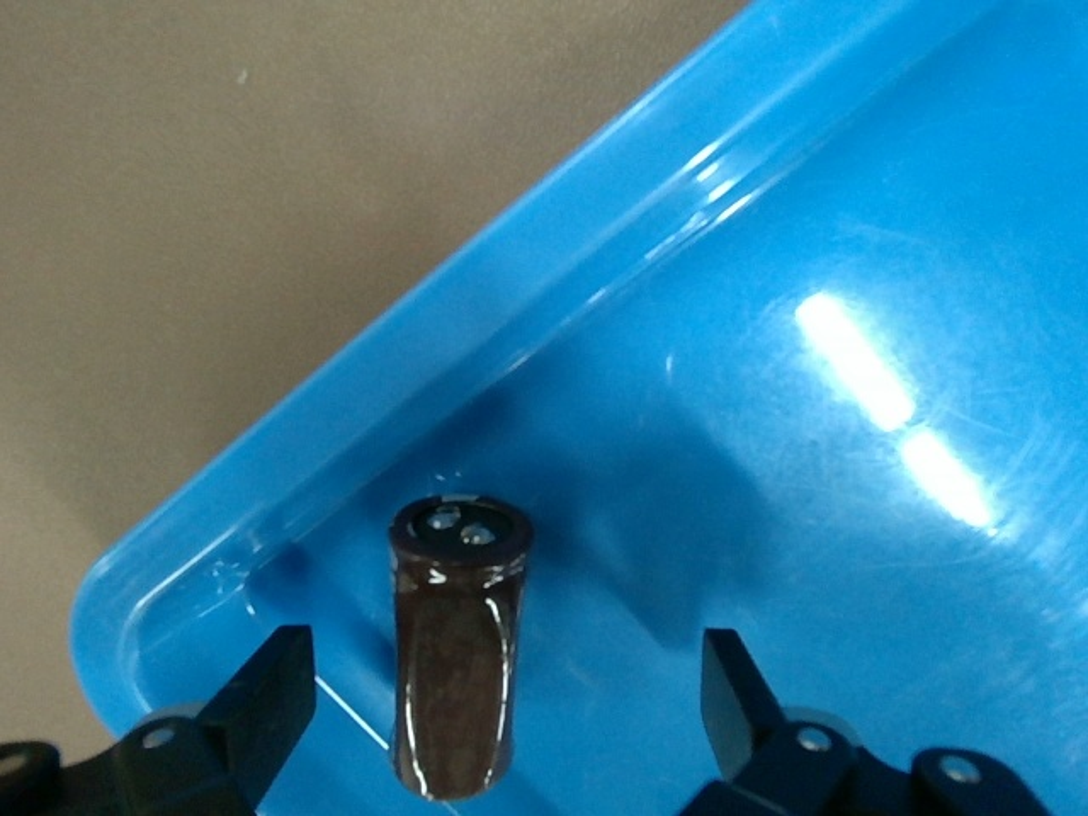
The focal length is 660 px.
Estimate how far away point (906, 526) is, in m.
0.14
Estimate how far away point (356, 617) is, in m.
0.16
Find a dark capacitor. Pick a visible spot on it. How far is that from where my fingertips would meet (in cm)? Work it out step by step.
Where the fingertips would meet: pixel (508, 664), depth ≈ 16.4 cm
Dark capacitor: pixel (456, 645), depth ≈ 12.9 cm
Forward = object depth - fingertip depth = 12.9 - 16.4 = -3.5 cm
Right of the fingertips ≈ -0.8 cm
Down from the fingertips ≈ -1.7 cm
Straight-line distance = sqrt(forward^2 + right^2 + down^2) = sqrt((-3.5)^2 + (-0.8)^2 + (-1.7)^2) = 4.0 cm
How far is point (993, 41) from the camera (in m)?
0.11
